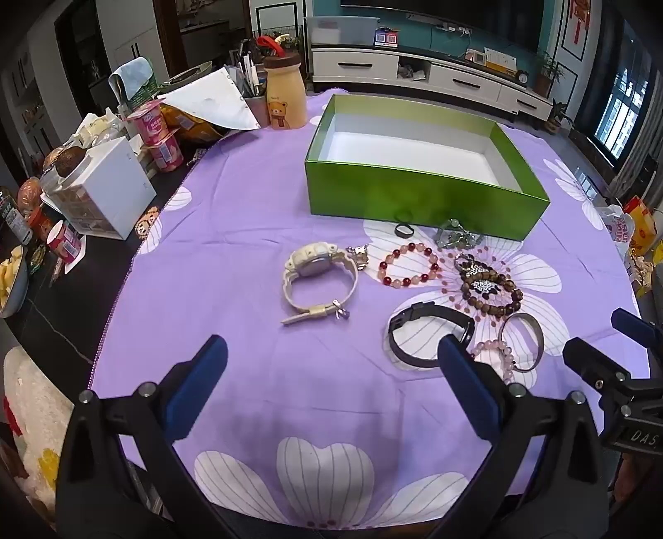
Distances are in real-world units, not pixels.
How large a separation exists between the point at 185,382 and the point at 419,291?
21.1 centimetres

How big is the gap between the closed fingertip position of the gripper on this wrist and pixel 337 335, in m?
0.085

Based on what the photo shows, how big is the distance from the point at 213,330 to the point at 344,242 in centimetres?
15.8

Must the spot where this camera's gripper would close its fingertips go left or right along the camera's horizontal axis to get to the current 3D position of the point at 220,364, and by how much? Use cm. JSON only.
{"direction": "left", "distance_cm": 4.8}

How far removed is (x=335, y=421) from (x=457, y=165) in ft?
1.255

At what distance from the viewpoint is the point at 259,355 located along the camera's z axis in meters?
0.201

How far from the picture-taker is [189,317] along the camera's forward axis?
8.63 inches

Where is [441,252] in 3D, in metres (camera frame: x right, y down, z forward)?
(0.119, -0.012, 0.257)

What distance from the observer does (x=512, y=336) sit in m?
0.200

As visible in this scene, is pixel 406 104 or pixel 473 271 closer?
pixel 473 271

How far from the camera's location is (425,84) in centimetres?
144.2

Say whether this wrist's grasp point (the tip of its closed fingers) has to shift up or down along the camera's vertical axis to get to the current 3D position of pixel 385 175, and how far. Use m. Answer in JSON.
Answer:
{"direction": "up", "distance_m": 0.118}

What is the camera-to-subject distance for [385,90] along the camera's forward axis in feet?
5.102

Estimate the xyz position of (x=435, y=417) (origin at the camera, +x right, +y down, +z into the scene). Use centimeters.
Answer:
(8.5, 12.6, 16.7)

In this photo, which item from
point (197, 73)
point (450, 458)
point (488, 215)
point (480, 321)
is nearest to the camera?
point (450, 458)

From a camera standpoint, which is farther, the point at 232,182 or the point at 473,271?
the point at 232,182

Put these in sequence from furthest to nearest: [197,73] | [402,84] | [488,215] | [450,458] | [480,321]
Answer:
[402,84] → [197,73] → [488,215] → [480,321] → [450,458]

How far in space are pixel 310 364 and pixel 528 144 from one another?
66.3 centimetres

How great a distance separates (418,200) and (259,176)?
216mm

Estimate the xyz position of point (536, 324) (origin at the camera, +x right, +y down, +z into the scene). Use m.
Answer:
(0.221, 0.066, 0.202)

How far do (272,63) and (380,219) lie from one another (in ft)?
1.019

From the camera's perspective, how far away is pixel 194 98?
35.4 cm

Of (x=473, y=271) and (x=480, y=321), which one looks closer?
(x=480, y=321)

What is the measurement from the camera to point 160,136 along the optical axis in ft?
1.020

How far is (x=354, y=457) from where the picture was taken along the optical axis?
15.4cm

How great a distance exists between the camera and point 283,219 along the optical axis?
28.5cm

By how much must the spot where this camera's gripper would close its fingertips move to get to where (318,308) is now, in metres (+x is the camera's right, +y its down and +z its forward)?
(-0.010, 0.002, 0.073)
